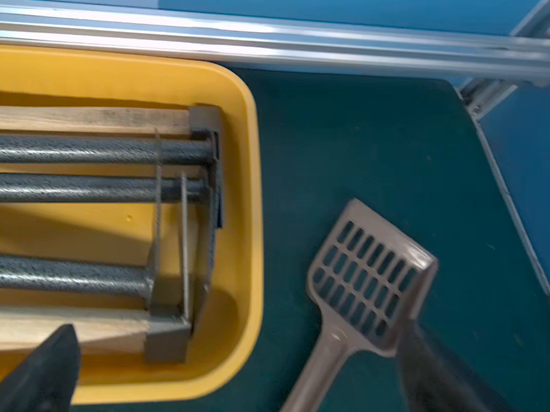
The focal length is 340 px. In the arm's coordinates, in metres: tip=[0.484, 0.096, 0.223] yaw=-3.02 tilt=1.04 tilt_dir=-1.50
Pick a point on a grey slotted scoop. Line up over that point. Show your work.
Grey slotted scoop: at (372, 270)
Where the gripper would land: (210, 380)
Error right in the image ≈ 0.147 m
Error up in the image ≈ 0.085 m
Image right, in the arm's axes = (cos(yaw), sin(yaw)) = (cos(-3.02), sin(-3.02)) = (-0.993, -0.121)
Image up, in the arm's axes = (-sin(yaw), cos(yaw)) = (0.121, -0.993)
Move = error right · image right + error up · image up = 0.147 · (-0.993, -0.121) + 0.085 · (0.121, -0.993) = (-0.136, -0.102) m
Goal = tip + move = (0.484, 0.096) + (-0.136, -0.102) = (0.348, -0.006) m
Length of the move = √((-0.136)² + (-0.102)²) = 0.170 m
Already lined up (within 0.02 m)? 0.170 ≥ 0.02, so no
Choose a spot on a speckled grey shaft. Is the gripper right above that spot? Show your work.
Speckled grey shaft: at (19, 272)
Where the gripper would land: (210, 380)
Error right in the image ≈ -0.140 m
Error up in the image ≈ 0.060 m
Image right, in the arm's axes = (cos(yaw), sin(yaw)) = (cos(-3.02), sin(-3.02)) = (-0.993, -0.121)
Image up, in the arm's axes = (-sin(yaw), cos(yaw)) = (0.121, -0.993)
Move = error right · image right + error up · image up = -0.140 · (-0.993, -0.121) + 0.060 · (0.121, -0.993) = (0.146, -0.043) m
Goal = tip + move = (0.484, 0.096) + (0.146, -0.043) = (0.630, 0.053) m
Length of the move = √(0.146² + (-0.043)²) = 0.152 m
Lined up (within 0.02 m)? 0.152 ≥ 0.02, so no
